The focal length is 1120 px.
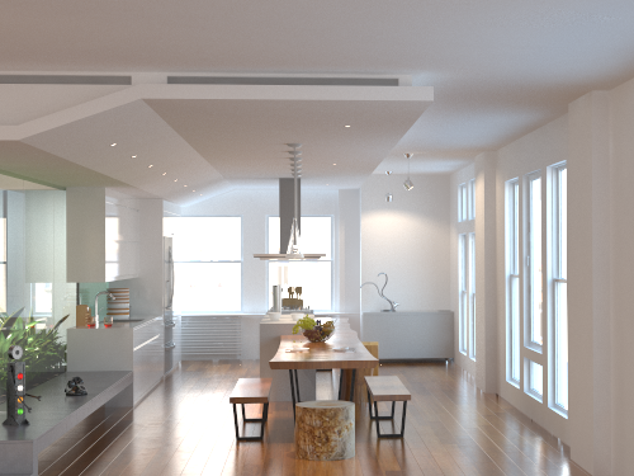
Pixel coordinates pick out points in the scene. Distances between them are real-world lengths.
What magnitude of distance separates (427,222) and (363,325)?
1.81 meters

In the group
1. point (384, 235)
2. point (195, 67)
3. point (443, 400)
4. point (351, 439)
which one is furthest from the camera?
point (384, 235)

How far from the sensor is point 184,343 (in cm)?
1688

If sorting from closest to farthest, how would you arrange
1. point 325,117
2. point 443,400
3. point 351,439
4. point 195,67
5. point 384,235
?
point 195,67
point 325,117
point 351,439
point 443,400
point 384,235

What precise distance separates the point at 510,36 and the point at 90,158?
13.1 feet

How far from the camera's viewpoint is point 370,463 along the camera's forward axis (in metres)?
8.38

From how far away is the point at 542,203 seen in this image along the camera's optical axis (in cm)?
1003

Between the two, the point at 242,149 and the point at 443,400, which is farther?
the point at 443,400

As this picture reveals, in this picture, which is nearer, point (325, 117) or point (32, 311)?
point (325, 117)

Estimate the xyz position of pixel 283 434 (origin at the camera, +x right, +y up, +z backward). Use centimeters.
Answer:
(-29, -171, -981)

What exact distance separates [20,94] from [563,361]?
5.01m

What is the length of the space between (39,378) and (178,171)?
255 cm

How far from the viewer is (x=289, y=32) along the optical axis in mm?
5806

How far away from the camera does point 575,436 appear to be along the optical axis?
8.29 metres

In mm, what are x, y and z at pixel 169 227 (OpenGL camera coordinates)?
(-1929, 132, -14962)

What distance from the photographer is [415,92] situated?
7.02 metres

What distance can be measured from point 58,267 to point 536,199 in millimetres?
4798

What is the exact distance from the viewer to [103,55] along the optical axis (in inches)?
257

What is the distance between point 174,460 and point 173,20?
165 inches

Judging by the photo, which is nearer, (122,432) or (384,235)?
(122,432)

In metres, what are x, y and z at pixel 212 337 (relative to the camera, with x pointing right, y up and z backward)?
(-1.54, -1.46, -16.79)

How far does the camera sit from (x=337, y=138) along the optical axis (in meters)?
9.40

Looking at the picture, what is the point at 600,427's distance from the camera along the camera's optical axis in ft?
25.4
